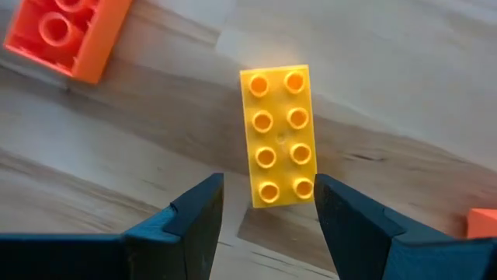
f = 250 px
To find the orange block near (66, 32) in a copy of this photo rotated 180 degrees, should you look on the right or left?
Answer:
right
If the photo were rotated 180 degrees, would the orange block near (66, 32) be to the right or left of the yellow eight-stud block near (279, 135)?
Answer:
right
